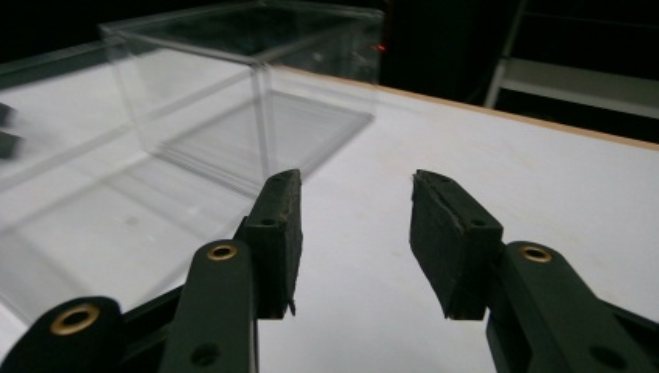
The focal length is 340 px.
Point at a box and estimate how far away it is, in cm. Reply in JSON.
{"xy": [233, 72], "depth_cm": 21.0}
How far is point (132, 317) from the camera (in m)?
0.063
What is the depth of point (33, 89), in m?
0.455
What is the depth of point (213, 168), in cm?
29.9
